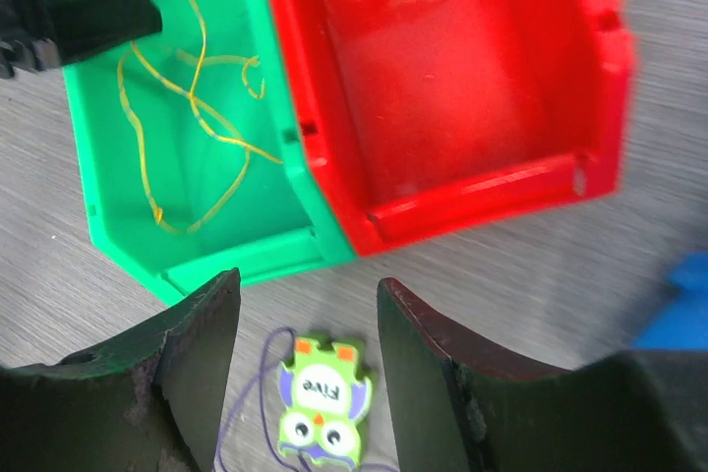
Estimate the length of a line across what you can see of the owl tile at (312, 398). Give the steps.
True size ≈ 5.2 cm
Edges: (281, 395), (370, 406)
Size in the image = √((370 - 281)² + (406 - 395)²) = 90 px
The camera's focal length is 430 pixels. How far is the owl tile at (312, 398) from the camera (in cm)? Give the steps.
Depth = focal length × true size / size in the image = 430 × 5.2 / 90 = 24.8 cm
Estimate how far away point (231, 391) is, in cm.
27.6
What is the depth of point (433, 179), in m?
0.24
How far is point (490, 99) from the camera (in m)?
0.23
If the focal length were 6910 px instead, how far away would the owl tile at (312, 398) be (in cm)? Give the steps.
Depth = focal length × true size / size in the image = 6910 × 5.2 / 90 = 399.2 cm
